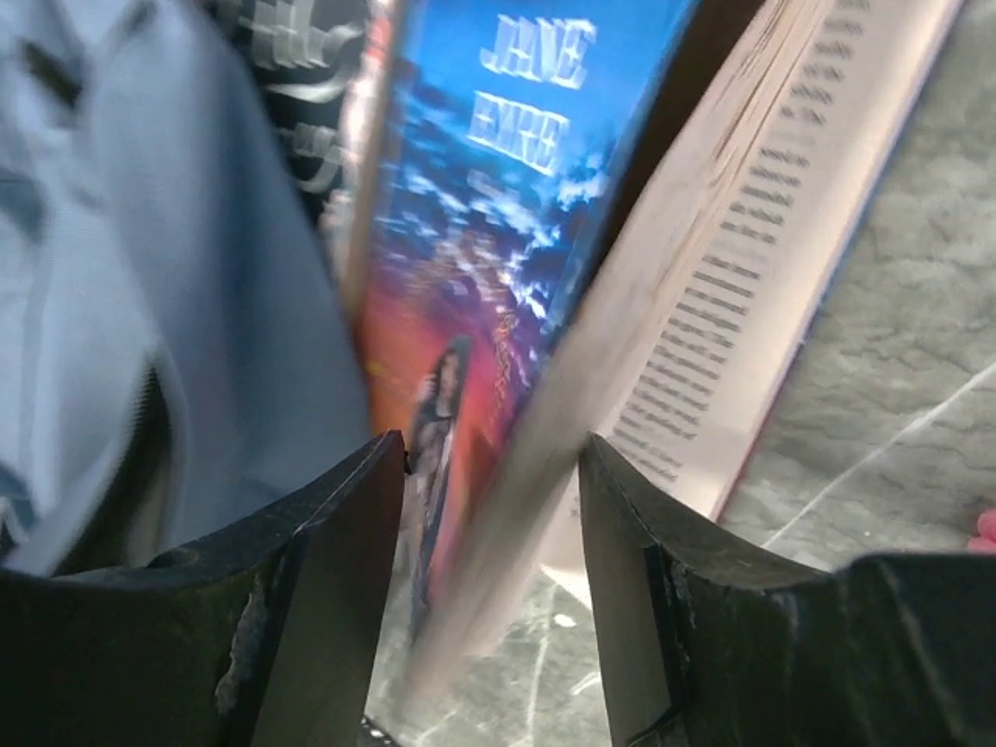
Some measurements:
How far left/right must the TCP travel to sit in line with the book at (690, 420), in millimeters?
Should be 62 millimeters right.
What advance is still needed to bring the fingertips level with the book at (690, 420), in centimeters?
3.2 centimeters along the approach axis.
